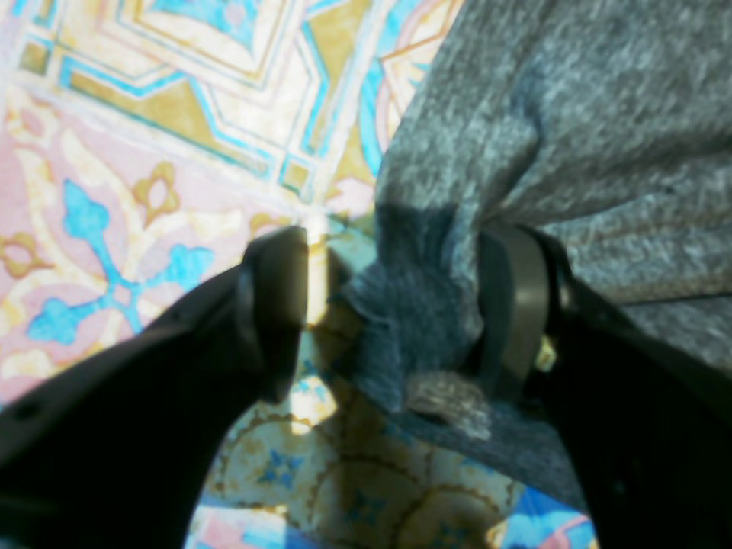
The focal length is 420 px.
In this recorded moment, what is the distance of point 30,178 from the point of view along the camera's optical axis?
0.601ft

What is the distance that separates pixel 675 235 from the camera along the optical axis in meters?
0.128

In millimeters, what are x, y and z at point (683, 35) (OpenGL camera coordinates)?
(104, 79, -126)

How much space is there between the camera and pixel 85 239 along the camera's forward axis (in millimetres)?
183

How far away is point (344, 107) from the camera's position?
15.8cm

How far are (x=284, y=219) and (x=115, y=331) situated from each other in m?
0.089

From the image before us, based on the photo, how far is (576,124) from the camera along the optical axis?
0.128m

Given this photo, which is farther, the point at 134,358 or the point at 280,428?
the point at 280,428

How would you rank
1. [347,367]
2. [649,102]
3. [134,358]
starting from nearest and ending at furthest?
[134,358], [649,102], [347,367]

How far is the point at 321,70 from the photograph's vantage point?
0.158 metres

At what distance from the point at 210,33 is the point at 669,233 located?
18.1 cm

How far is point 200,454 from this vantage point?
79 mm

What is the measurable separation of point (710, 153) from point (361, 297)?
0.412ft

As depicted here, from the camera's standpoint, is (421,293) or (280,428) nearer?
(421,293)

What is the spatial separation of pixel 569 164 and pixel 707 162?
0.047 metres

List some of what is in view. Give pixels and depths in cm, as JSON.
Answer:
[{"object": "t-shirt", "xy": [418, 319], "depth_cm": 13.3}]

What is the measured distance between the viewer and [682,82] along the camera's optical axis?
124 millimetres

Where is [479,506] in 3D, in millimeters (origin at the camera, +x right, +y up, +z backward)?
(46, -94, -162)
